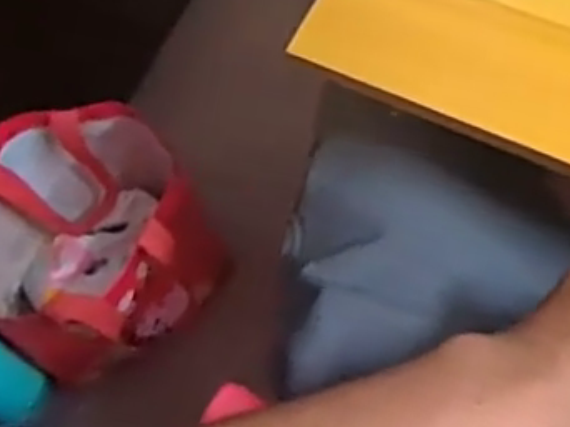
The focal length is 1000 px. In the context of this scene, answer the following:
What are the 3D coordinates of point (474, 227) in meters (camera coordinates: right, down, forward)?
(0.108, 0.008, 0.565)

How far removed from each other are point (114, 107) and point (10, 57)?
0.132 m

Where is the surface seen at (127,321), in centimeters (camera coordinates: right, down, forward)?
(-12.6, 8.6, 82.4)

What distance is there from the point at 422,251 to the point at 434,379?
0.461 feet

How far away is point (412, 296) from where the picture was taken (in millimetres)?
536

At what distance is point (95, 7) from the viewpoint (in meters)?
1.009

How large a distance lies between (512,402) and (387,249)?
15.6cm

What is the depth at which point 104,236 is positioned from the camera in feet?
3.144

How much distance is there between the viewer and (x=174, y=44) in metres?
1.138

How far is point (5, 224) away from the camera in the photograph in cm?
94.3

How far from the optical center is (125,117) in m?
0.877

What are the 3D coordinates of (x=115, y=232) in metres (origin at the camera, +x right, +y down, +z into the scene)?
(-0.158, 0.017, 0.958)

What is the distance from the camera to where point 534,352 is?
41.7 cm

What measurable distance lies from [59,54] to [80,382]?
0.316m

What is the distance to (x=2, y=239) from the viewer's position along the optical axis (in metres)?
0.946

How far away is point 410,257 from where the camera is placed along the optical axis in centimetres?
55.0

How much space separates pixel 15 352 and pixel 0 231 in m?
0.123
